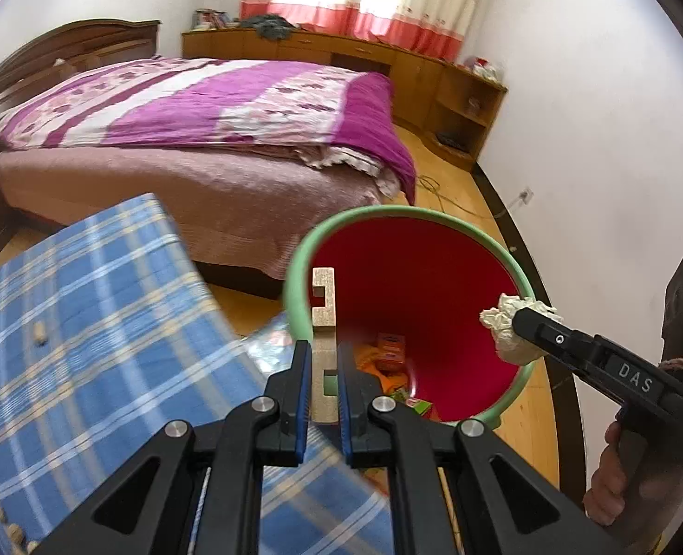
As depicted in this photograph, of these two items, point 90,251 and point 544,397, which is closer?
point 90,251

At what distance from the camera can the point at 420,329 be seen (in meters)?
0.425

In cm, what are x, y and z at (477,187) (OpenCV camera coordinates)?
(104.1, -67.8, 193.0)

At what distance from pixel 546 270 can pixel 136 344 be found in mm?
1477

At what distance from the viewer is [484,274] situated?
310mm

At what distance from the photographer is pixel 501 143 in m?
1.631

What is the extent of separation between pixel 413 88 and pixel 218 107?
89.67 inches

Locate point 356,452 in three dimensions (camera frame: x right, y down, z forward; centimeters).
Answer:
(0.5, 4.6, 6.5)

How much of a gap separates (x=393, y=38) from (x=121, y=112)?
110.13 inches

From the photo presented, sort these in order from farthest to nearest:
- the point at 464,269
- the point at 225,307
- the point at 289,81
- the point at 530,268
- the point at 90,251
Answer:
the point at 530,268 > the point at 289,81 > the point at 225,307 > the point at 464,269 > the point at 90,251

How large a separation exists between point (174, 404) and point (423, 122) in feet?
9.218

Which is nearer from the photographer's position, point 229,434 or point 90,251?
point 229,434

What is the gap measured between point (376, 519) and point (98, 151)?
3.322 feet

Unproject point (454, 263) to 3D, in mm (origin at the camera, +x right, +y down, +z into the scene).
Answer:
(140, -17, 336)

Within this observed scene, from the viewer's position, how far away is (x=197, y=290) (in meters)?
0.230

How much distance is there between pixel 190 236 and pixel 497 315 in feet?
2.386

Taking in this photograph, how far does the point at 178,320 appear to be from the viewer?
0.206 metres

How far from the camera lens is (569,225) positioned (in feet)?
3.198

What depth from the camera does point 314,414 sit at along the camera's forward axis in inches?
4.26

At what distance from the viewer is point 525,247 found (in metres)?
1.301

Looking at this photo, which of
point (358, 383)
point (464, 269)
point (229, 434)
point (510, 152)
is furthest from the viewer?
point (510, 152)

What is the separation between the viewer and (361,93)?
94.9 cm

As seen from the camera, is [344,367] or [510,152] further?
[510,152]
